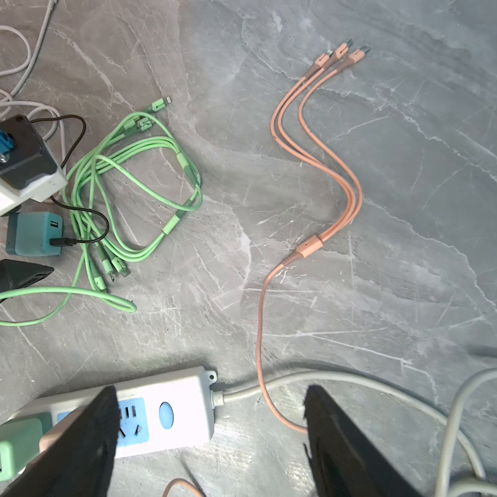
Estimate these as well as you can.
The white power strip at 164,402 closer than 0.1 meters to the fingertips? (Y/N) N.
